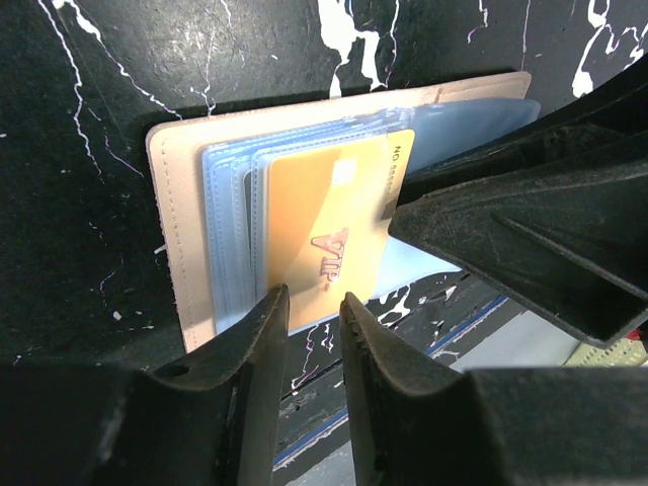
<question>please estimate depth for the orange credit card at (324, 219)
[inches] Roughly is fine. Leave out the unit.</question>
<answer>5</answer>
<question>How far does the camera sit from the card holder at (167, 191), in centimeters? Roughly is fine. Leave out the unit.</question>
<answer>11</answer>
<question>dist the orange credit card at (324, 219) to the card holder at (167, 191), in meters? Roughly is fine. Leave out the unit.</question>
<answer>0.05</answer>
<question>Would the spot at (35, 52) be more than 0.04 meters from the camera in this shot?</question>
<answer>Yep</answer>
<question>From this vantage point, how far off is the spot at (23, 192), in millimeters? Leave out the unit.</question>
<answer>93</answer>
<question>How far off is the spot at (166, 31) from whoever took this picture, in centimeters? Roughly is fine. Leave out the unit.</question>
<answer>9</answer>
